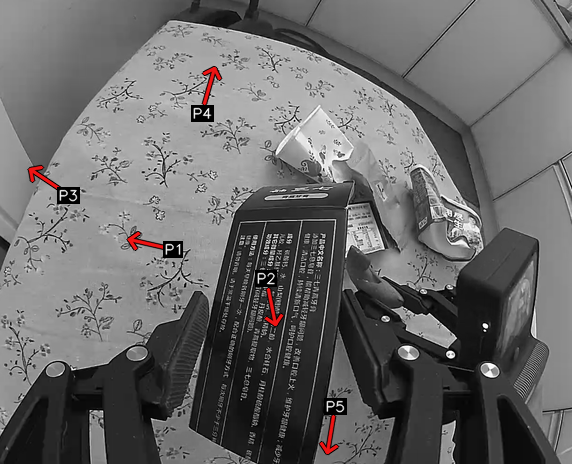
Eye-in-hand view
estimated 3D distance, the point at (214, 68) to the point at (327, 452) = 17.8 inches
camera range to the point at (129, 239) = 8.6 inches
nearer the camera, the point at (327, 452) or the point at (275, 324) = the point at (275, 324)
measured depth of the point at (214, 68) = 12.7 inches
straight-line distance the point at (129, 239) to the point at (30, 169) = 5.6 inches
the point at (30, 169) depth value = 7.9 inches
